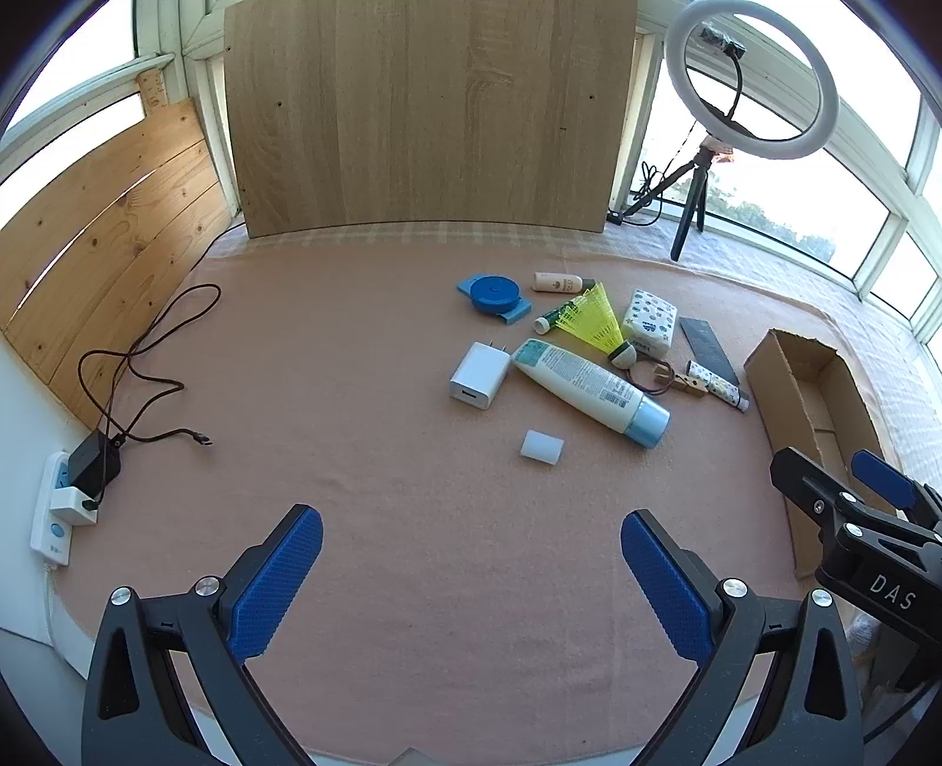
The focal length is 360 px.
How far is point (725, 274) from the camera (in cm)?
45.7
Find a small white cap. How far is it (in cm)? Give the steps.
Location: (544, 448)
Edges: (524, 441), (560, 453)
Size in the image = √((560 - 524)² + (453 - 441)²) = 38 px
True size ≈ 2.9 cm
Depth = focal length · true size / size in the image = 360 · 2.9 / 38 = 27.5 cm
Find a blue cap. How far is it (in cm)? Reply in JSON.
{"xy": [649, 423], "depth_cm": 26.2}
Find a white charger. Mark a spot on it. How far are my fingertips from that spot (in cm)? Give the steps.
Where the fingertips would meet: pixel (472, 497), depth ≈ 13.1 cm
White charger: pixel (478, 376), depth ≈ 28.6 cm
Forward = object depth - fingertip depth = 28.6 - 13.1 = 15.5 cm
Right of the fingertips ≈ 0.5 cm
Down from the fingertips ≈ -5.6 cm
Straight-line distance = √(forward² + right² + down²) = √(15.5² + 0.5² + (-5.6)²) = 16.5 cm
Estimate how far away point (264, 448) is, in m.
0.265
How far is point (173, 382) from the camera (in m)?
0.294
